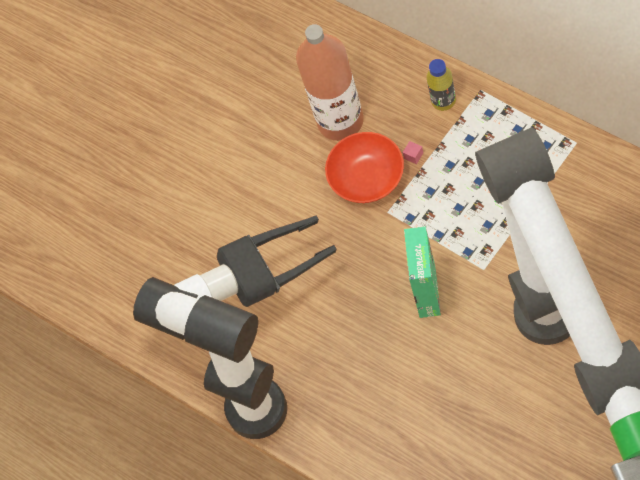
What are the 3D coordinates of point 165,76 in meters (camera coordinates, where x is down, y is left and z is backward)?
(-0.313, 0.296, -3.332)

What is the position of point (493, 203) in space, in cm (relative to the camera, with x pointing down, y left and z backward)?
(-6.5, -31.0, -311.2)

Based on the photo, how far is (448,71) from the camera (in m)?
3.128

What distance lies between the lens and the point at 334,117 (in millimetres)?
3134

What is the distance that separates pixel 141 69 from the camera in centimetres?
334.7

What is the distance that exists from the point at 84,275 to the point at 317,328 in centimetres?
45.0

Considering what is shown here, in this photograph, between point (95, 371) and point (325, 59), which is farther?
point (95, 371)

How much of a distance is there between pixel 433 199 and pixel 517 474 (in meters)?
0.535

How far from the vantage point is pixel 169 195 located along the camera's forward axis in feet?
10.570

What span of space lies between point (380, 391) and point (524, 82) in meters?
0.977

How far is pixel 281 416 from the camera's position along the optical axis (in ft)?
9.752

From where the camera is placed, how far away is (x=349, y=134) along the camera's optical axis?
3.202 m

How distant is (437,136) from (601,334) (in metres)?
0.662

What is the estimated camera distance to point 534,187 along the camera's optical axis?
103.62 inches

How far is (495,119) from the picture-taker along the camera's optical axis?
3.183 meters

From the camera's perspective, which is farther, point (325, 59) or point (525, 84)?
point (525, 84)

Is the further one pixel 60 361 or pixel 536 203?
pixel 60 361

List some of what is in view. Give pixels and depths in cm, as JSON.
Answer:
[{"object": "bottle", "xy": [329, 84], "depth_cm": 303.0}]
